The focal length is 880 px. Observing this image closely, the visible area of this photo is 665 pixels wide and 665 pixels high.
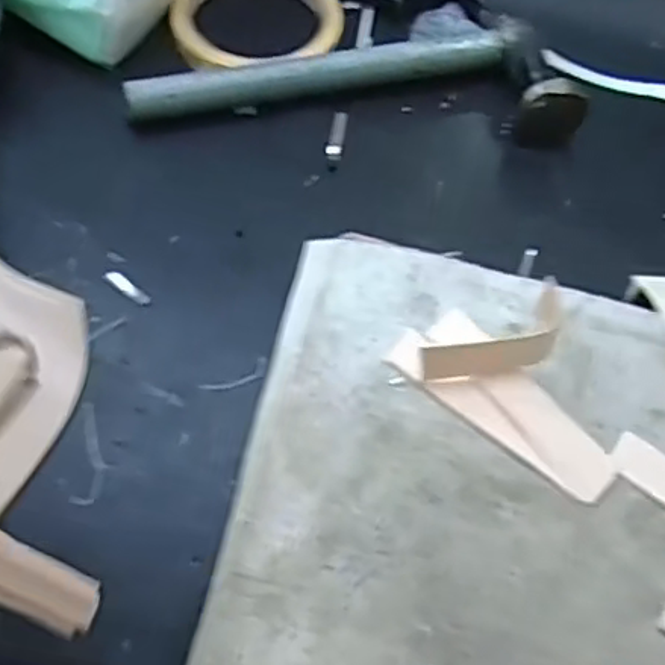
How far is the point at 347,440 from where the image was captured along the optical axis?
0.331 m

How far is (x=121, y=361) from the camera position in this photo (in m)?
0.370

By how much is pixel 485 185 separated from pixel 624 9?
0.176 meters

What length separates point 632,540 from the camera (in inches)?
12.65

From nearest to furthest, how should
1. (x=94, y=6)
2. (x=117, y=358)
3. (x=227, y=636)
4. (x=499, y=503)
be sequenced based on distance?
(x=227, y=636) < (x=499, y=503) < (x=117, y=358) < (x=94, y=6)

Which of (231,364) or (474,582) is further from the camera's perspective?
(231,364)

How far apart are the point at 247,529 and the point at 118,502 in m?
0.059

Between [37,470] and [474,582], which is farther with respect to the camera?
[37,470]

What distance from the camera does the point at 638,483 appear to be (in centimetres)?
33.2

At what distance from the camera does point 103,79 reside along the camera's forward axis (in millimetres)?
459

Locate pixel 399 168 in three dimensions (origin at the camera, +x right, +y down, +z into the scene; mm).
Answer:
(34, -83, 444)

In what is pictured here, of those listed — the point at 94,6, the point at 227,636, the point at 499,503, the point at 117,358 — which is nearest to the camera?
the point at 227,636

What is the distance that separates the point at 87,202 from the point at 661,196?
11.35 inches

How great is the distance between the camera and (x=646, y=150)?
0.464 meters

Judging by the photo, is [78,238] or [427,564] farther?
[78,238]

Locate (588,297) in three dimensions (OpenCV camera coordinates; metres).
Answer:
(0.110, -0.015, 0.380)

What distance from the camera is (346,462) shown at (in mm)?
326

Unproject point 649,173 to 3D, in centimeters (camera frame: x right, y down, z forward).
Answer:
(16.5, -8.3, 45.7)

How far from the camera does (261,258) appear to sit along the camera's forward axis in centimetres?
40.5

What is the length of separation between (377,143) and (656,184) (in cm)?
14.6

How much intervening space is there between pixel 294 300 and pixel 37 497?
0.125 meters

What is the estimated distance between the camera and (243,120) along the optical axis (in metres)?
0.458

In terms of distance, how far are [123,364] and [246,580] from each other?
0.115m
